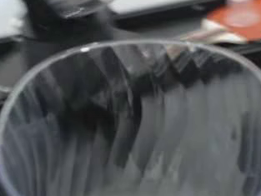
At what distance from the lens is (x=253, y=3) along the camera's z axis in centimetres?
84.5

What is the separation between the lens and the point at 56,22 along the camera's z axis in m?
0.64

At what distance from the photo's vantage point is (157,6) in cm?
86.4

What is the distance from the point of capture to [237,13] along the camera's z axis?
79.0cm

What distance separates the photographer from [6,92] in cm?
73.0

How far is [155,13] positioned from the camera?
853 mm

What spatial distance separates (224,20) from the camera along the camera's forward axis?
81.1 centimetres

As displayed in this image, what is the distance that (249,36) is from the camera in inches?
29.35
